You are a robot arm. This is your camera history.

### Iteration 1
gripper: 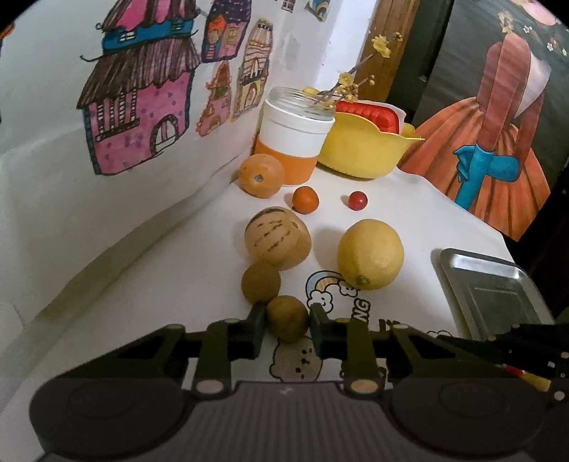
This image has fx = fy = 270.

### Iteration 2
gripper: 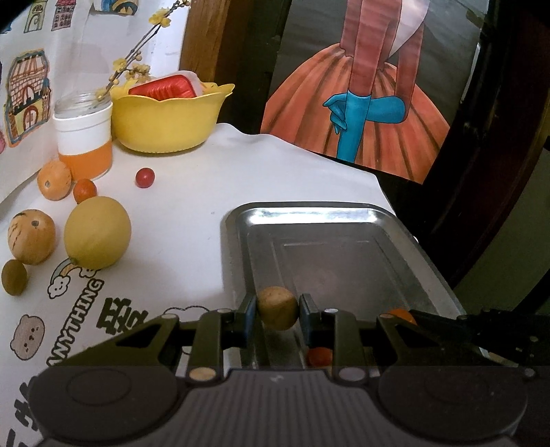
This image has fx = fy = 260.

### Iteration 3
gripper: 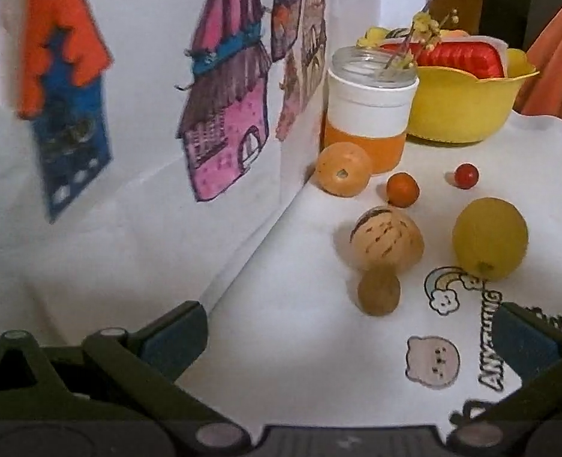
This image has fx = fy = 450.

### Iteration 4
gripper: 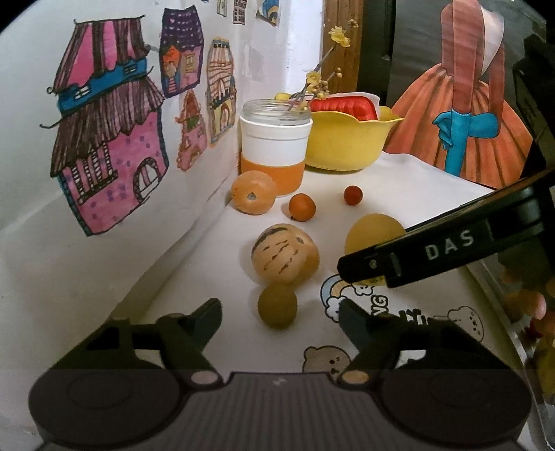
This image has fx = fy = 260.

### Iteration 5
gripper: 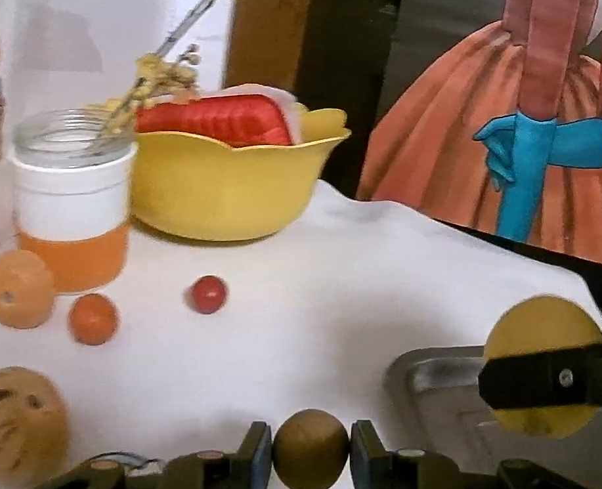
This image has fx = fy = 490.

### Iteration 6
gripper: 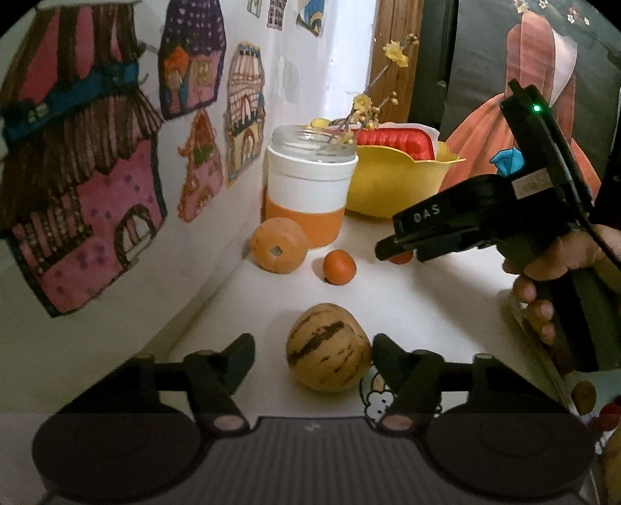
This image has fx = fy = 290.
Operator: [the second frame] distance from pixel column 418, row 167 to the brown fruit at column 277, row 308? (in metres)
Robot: Roughly 0.842 m in a straight line.
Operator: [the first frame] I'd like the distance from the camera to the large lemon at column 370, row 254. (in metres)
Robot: About 0.186 m from the camera.
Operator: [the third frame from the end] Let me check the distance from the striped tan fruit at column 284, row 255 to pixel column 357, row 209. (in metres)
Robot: Somewhere around 0.167 m.
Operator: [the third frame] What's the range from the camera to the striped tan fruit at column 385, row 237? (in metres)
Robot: Close to 0.272 m.
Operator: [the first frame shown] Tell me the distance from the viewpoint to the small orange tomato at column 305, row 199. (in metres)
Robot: Close to 0.269 m.
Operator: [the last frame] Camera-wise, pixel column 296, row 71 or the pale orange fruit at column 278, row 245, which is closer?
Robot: It's the pale orange fruit at column 278, row 245.
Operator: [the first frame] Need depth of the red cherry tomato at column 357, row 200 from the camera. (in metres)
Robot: That's 0.309 m.
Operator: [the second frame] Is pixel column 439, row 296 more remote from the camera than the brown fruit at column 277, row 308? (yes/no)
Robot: yes
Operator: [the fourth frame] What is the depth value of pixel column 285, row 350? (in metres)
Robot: The depth is 0.156 m.
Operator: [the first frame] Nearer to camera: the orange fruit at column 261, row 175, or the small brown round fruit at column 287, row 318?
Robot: The small brown round fruit is closer.
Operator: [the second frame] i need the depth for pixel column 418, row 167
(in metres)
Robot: Roughly 0.764 m.
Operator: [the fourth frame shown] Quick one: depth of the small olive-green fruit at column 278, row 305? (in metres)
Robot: 0.159 m, roughly.
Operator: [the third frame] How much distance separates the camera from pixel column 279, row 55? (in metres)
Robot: Estimated at 0.253 m.
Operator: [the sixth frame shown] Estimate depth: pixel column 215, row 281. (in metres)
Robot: Looks like 0.211 m.
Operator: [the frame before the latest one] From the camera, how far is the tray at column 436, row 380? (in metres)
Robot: Looks like 0.276 m.
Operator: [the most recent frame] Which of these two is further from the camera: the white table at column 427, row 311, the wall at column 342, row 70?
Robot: The more distant is the wall.
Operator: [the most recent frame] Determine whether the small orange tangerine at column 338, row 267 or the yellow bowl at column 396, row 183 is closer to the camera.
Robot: Closer: the small orange tangerine
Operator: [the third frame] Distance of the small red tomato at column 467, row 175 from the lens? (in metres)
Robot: Maybe 0.389 m.
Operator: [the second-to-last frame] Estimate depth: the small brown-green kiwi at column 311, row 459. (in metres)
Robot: Depth: 0.139 m.
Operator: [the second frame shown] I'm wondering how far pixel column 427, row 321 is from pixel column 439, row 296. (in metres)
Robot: I'd say 0.073 m.
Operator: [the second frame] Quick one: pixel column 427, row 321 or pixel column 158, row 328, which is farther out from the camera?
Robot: Pixel column 427, row 321 is deeper.
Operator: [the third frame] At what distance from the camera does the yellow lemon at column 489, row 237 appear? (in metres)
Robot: Its depth is about 0.270 m.
